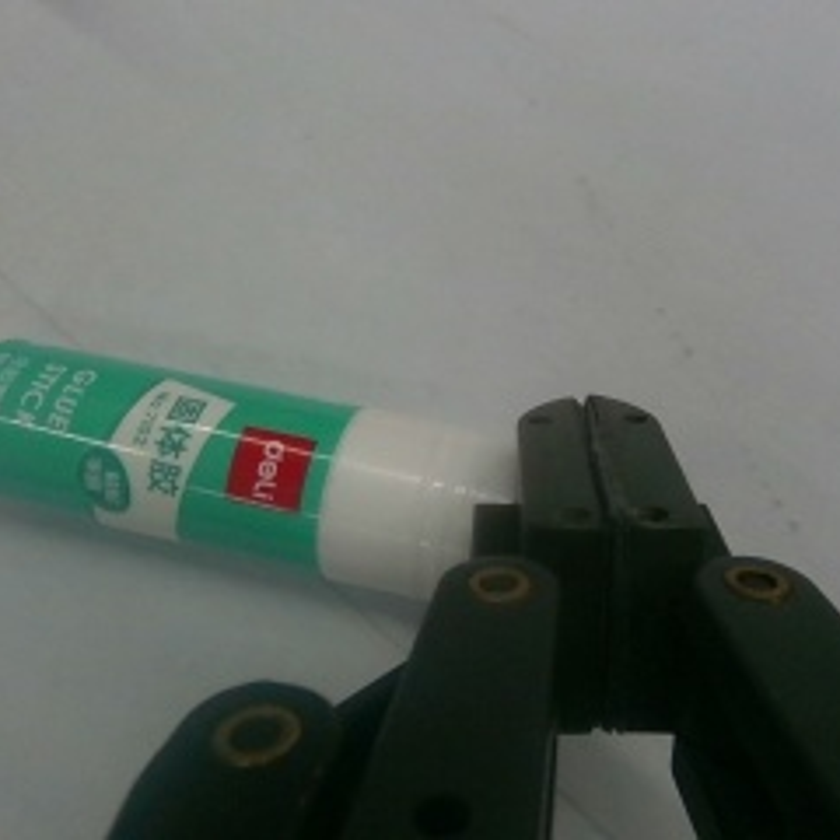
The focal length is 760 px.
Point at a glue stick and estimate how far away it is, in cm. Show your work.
Location: (197, 460)
Edge pixels: (162, 535), (201, 375)
Size in pixels = sqrt((201 - 162)**2 + (535 - 375)**2) = 165 px
True size ~ 2.5 cm
Depth = focal length * true size / size in pixels = 760 * 2.5 / 165 = 11.5 cm
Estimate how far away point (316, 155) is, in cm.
15.3
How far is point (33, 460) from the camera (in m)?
0.113
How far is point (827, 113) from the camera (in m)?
0.158
